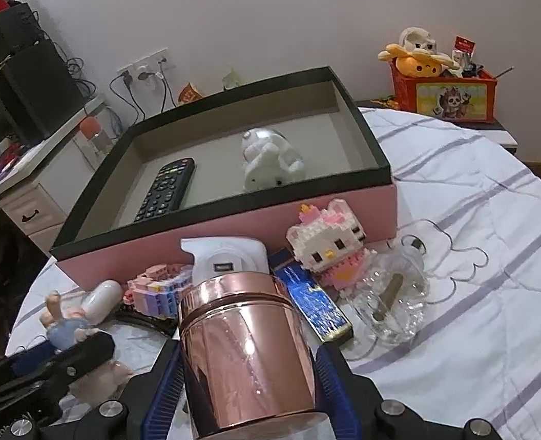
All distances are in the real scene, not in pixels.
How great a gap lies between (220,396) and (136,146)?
1.316 feet

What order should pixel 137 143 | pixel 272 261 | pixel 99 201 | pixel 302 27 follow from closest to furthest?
1. pixel 272 261
2. pixel 99 201
3. pixel 137 143
4. pixel 302 27

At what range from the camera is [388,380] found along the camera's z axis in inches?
5.58

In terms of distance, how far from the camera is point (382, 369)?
0.484 feet

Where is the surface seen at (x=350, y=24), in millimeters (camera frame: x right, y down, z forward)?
(282, -688, 925)

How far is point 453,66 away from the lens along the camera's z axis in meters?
0.728

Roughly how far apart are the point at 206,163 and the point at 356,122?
0.178 m

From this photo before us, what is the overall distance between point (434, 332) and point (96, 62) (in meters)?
1.423

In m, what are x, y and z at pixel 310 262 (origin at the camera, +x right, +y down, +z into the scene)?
(0.023, 0.025, 0.184)

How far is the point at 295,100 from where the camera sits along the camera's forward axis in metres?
0.373

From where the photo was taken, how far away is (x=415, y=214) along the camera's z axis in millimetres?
220

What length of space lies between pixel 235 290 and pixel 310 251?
3.45 inches

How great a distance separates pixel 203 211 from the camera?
0.202 metres

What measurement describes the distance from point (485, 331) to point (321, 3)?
1.096 metres

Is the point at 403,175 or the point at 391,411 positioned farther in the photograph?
the point at 403,175

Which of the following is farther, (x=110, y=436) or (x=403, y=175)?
(x=403, y=175)

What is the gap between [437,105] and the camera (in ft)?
2.777

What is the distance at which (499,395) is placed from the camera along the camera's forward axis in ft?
0.371

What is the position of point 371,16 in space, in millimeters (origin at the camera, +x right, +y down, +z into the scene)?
(354, -716, 890)

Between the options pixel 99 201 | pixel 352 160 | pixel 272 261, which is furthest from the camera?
pixel 99 201

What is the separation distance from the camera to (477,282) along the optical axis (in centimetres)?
16.5

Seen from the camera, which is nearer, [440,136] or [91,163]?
[440,136]

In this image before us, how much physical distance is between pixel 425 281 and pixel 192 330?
0.135m
